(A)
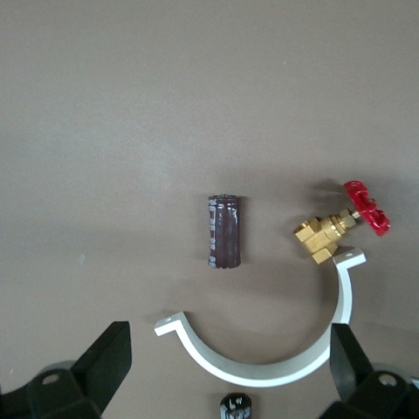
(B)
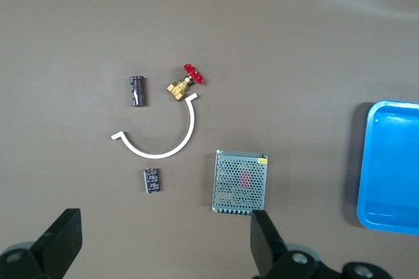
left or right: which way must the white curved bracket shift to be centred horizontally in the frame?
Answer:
Right.
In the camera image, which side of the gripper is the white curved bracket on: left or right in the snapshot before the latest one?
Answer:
Right.
